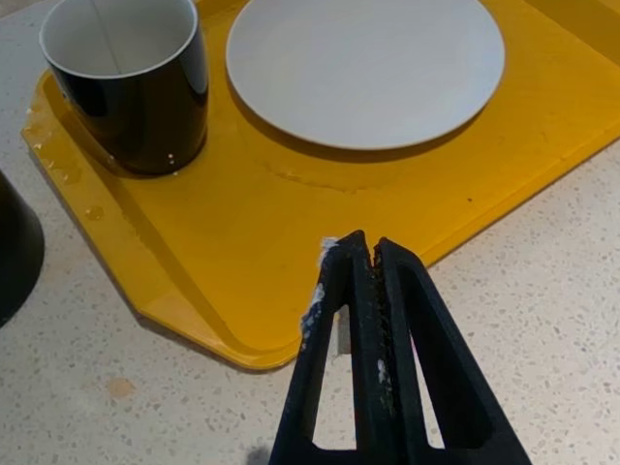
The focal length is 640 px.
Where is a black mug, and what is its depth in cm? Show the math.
Pixel: (120, 31)
Edges: (73, 106), (203, 41)
Apparent size = √((203 − 73)² + (106 − 41)²) = 145 px
Actual size ≈ 8.3 cm
Distance from the camera = focal length × actual size / apparent size = 640 × 8.3 / 145 = 36.6 cm
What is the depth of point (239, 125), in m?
0.450
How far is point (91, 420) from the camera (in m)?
0.340
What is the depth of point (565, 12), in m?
0.499
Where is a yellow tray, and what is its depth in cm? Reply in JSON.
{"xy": [206, 234], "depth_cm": 40.1}
